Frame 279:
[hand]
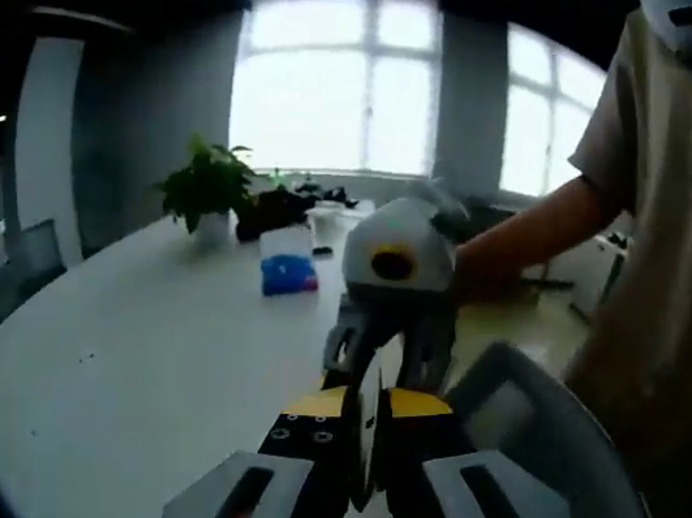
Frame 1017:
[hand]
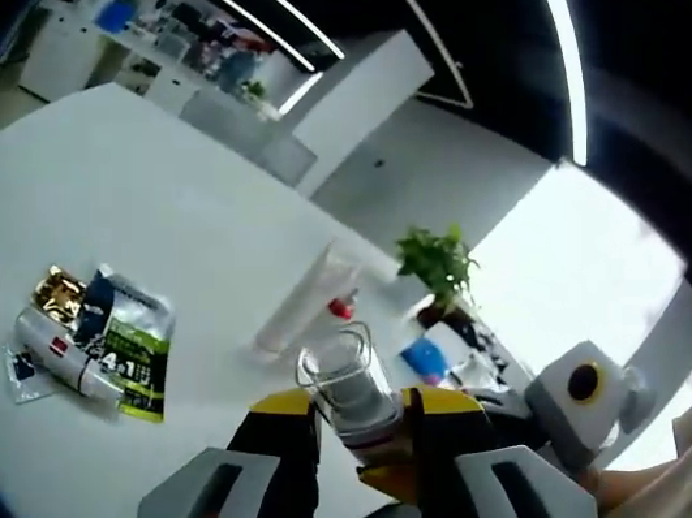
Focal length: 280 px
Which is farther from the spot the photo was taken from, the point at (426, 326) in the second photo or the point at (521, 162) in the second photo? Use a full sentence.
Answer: My answer is the point at (521, 162) in the second photo.
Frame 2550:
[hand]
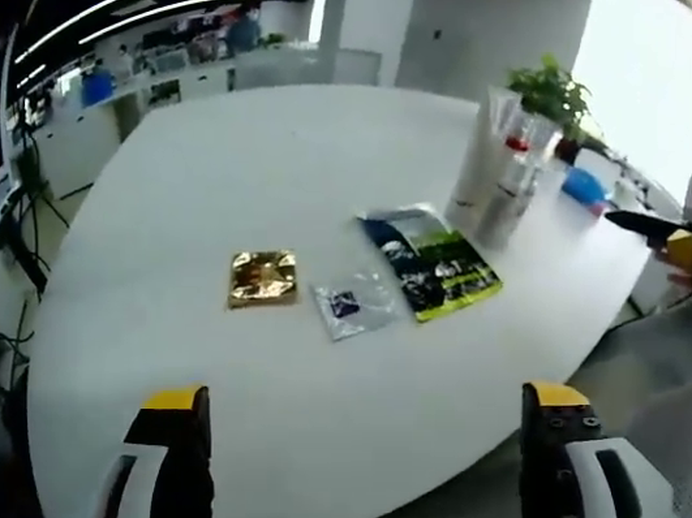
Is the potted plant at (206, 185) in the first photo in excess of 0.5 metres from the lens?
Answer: Yes
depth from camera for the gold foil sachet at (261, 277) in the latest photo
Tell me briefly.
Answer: Looks like 0.25 metres.
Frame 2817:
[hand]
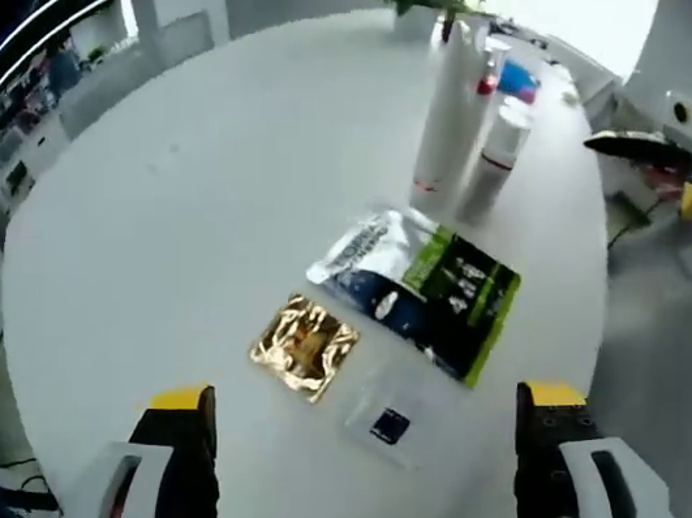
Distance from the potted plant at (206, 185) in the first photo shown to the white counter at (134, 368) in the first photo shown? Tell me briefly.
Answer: I get 0.61 metres.
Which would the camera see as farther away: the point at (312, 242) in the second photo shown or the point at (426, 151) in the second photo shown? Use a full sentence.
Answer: The point at (426, 151) in the second photo shown lies farther out.
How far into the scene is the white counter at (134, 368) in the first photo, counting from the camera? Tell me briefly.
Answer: It's 0.34 metres away.
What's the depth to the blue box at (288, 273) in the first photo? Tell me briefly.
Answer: Depth: 0.62 metres.
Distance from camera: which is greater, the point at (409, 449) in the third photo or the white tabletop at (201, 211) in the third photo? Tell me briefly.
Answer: Probably the white tabletop at (201, 211) in the third photo.
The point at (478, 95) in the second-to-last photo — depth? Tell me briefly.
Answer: Roughly 2.22 metres.
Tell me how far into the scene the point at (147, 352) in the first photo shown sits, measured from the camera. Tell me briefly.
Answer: 0.39 metres from the camera.
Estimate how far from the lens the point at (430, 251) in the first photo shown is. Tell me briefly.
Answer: Its depth is about 0.15 metres.
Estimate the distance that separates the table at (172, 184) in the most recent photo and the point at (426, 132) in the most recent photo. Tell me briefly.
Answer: Around 0.30 metres, point to point.
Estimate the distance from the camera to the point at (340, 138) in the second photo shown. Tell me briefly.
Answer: Close to 2.73 metres.
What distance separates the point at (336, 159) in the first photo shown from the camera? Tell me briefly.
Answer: 2.17 metres or so.
